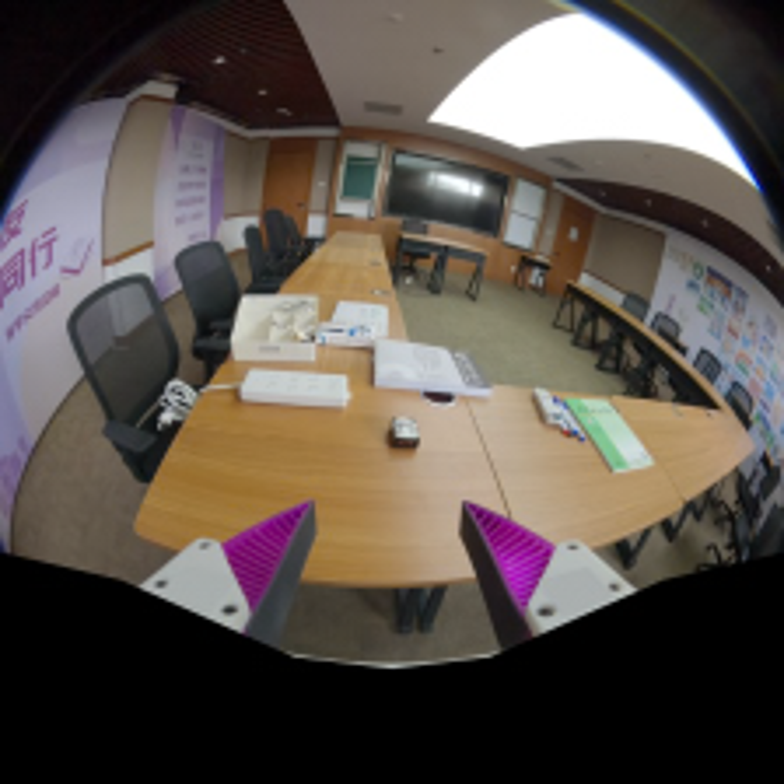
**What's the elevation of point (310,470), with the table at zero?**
Roughly 0 millimetres.

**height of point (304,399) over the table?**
Roughly 18 millimetres.

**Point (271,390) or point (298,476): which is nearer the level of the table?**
Point (298,476).

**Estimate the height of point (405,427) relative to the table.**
Roughly 25 millimetres.

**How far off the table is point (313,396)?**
Roughly 26 millimetres.

